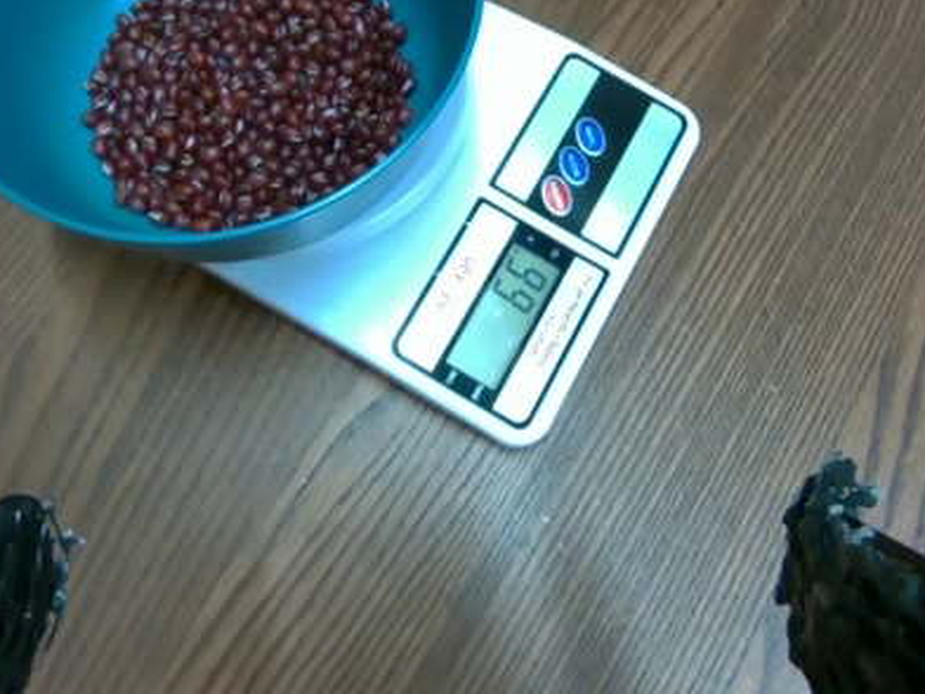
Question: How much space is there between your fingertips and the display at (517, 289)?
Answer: About 18.8 centimeters.

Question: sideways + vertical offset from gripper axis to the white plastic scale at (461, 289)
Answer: 1.1 centimeters to the right / 5.5 centimeters down.

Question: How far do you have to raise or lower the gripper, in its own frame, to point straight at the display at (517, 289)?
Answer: 5.6 centimeters down.

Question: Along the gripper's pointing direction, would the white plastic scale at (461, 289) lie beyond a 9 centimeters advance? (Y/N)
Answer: Y.

